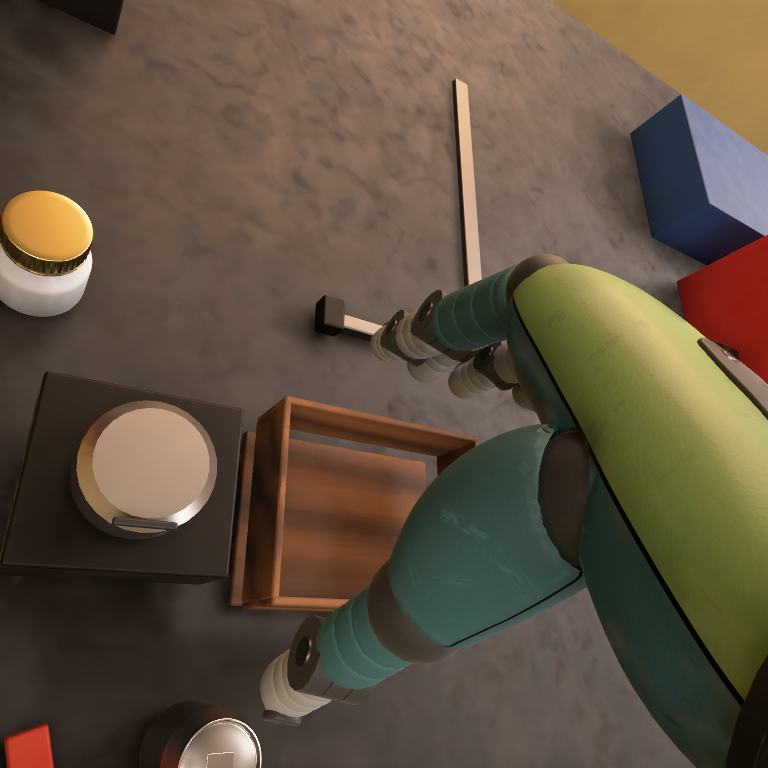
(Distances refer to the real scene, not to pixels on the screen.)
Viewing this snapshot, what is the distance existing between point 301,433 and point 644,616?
1.360 feet

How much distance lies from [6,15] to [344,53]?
322 mm

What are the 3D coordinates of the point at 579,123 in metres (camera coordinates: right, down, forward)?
(0.283, -0.378, 0.893)

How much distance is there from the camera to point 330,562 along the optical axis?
0.45 meters

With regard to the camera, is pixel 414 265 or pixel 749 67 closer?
pixel 414 265

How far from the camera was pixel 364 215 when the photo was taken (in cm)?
59.6

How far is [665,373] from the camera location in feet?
0.31

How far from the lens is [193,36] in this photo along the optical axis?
556 mm

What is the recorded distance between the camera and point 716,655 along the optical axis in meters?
0.07

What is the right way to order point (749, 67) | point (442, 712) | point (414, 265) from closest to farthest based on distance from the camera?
point (442, 712) → point (414, 265) → point (749, 67)

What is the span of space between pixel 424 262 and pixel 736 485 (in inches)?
22.01

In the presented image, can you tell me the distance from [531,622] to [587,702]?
8.8 cm

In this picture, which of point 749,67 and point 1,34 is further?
point 749,67

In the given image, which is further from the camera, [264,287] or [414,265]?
[414,265]

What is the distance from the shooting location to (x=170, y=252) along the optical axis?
1.545 feet

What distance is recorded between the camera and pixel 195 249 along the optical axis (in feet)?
1.59

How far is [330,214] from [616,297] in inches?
19.21

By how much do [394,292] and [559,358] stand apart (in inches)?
18.97

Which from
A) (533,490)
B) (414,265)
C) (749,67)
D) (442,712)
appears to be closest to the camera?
(533,490)

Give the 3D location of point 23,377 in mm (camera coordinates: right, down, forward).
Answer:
(-226, -4, 387)

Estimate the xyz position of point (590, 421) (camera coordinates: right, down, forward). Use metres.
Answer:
(0.032, 0.006, 0.096)

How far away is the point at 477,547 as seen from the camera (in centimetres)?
10.0

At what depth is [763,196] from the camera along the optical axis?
940 millimetres
